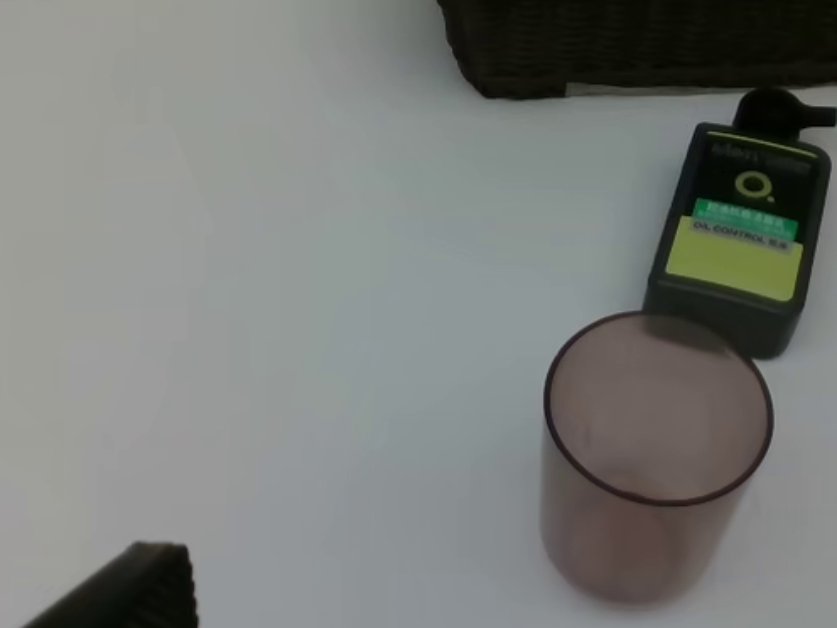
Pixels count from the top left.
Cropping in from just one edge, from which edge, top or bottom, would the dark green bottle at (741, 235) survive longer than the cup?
bottom
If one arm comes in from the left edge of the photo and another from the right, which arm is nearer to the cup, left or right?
right
